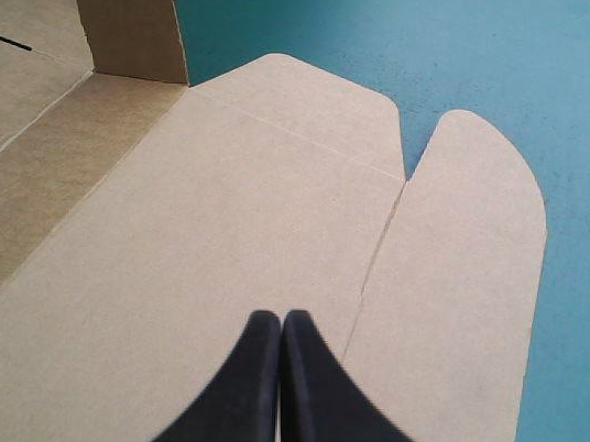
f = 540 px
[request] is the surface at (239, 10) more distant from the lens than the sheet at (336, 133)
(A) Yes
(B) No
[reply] (A) Yes
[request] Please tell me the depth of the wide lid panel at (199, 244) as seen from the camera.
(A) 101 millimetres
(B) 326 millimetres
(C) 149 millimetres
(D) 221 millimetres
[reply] (B) 326 millimetres
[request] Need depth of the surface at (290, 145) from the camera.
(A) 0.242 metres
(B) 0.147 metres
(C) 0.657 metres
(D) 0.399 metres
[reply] (D) 0.399 metres
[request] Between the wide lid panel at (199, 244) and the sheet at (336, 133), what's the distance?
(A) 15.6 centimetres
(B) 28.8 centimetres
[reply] (A) 15.6 centimetres
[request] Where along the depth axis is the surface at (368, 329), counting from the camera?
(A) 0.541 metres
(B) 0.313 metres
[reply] (B) 0.313 metres
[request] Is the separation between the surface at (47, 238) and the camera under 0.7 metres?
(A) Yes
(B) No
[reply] (A) Yes
